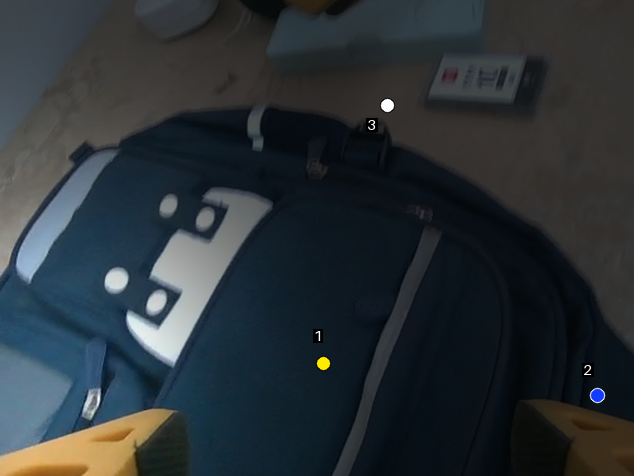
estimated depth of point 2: 19.6 cm
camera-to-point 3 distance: 41.4 cm
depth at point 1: 23.5 cm
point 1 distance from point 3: 25.3 cm
